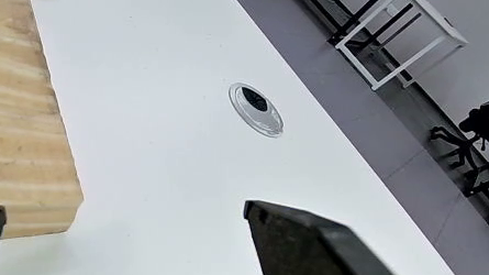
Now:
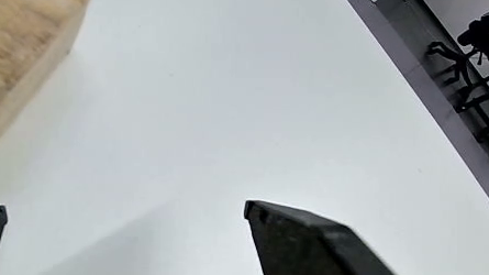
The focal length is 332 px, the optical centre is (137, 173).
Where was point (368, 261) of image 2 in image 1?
on the gripper
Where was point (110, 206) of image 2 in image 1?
out of view
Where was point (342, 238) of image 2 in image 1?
on the gripper
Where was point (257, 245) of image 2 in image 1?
on the gripper
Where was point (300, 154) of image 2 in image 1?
out of view
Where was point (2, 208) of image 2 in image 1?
on the gripper
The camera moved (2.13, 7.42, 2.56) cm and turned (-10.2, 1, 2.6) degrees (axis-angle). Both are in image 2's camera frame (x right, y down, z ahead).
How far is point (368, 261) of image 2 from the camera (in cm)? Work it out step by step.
In image 1: it moves with the camera, so can't triangulate
Depth by eye ≈ 6.1 cm
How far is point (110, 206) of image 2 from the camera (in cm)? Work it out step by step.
In image 1: out of view, so can't triangulate
Depth by eye ≈ 13.1 cm
